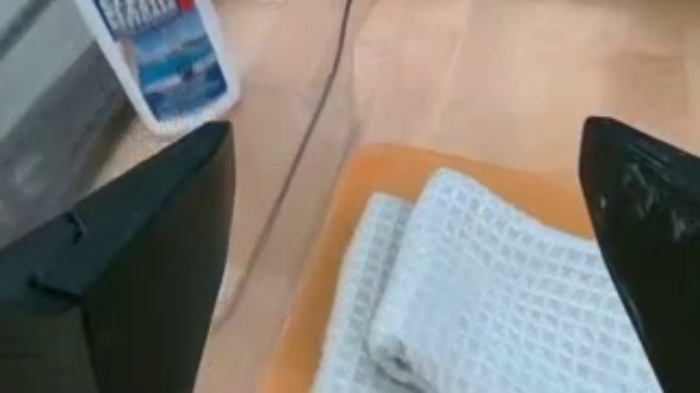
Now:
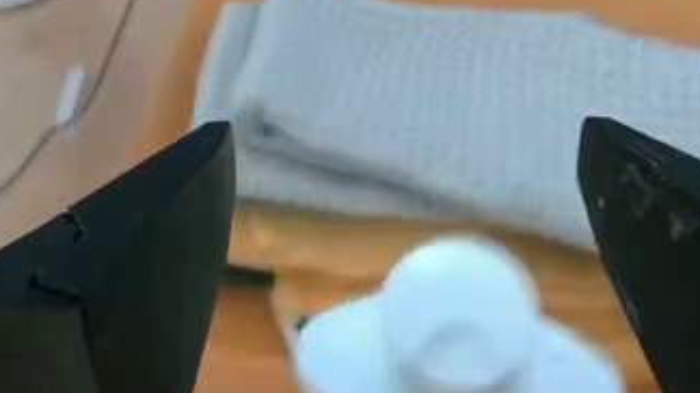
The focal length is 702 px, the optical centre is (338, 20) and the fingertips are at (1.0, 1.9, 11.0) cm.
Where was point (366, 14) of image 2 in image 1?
[519, 237]
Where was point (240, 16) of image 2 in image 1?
[388, 215]
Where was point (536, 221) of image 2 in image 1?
out of view
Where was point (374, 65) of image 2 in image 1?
[524, 302]
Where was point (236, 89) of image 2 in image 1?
[377, 315]
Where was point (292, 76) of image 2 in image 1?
[437, 306]
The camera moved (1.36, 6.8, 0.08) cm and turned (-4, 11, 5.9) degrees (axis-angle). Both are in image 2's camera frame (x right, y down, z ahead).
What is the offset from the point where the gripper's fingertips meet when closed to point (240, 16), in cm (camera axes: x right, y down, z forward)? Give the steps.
Same point in image 1: (388, 215)
Lens distortion: small
Without the rotation = (388, 215) rotated by (4, -11, -5.9) degrees = (270, 164)
Parallax in y = 164 - 16 = 148 px
Pixels from centre = 164 - 20 = 144 px
Depth = (focal length * move down - pixels from centre * move ahead) / parallax = (702 * 6.8 - 144 * 0.08) / 148 = (4773.6 - 11.52) / 148 = 4762.08 / 148 = 32.2 cm
Right of the camera = (x - centre x) * depth / focal length = (240 - 338) * 32.2 / 702 = -4.5 cm
Down from the camera = (y - centre y) * depth / focal length = (16 - 20) * 32.2 / 702 = -0.2 cm
Offset = (right, down, depth) - fingertips = (-4.5, -0.2, 32.2) - (1.0, 1.9, 11.0) = (-5.5, -2.1, 21.2) cm
Between the fingers? no
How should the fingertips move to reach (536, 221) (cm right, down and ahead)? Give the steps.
Same point in image 1: out of view, so can't triangulate
Estimated depth ~ 24.2 cm
Right of the camera = (x - centre x) * depth / focal length = (536 - 338) * 24.2 / 702 = 6.8 cm
Down from the camera = (y - centre y) * depth / focal length = (221 - 20) * 24.2 / 702 = 6.9 cm
Offset = (right, down, depth) - fingertips = (6.8, 6.9, 24.2) - (1.0, 1.9, 11.0) = (5.8, 5.0, 13.2) cm
Between the fingers? no
